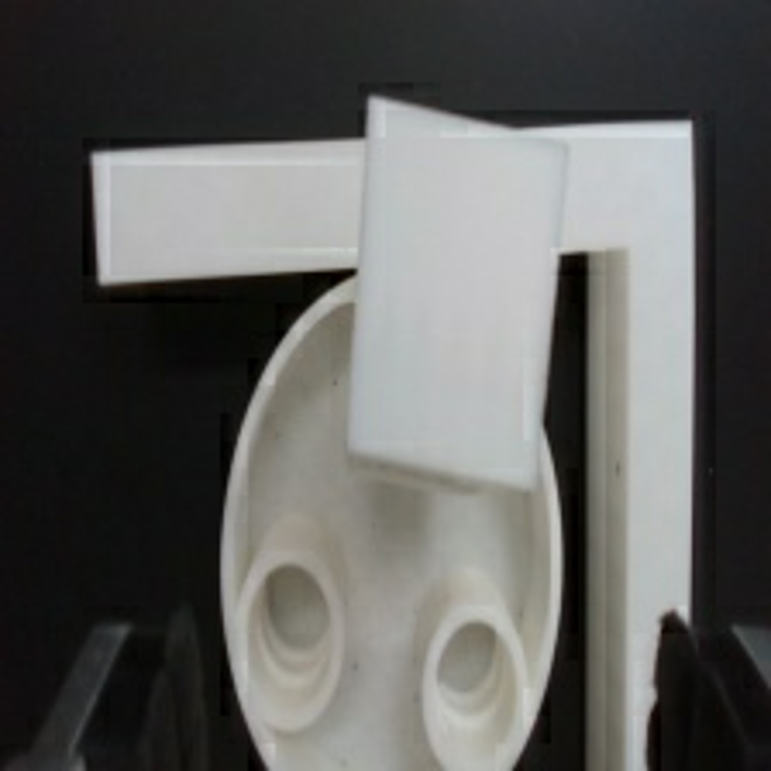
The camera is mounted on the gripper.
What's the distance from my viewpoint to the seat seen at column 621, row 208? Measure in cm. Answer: Approximately 15.7 cm
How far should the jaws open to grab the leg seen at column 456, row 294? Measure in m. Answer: Approximately 0.034 m
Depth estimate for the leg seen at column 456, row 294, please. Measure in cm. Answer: Approximately 9.6 cm
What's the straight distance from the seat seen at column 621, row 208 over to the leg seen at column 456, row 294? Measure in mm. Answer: Approximately 84 mm
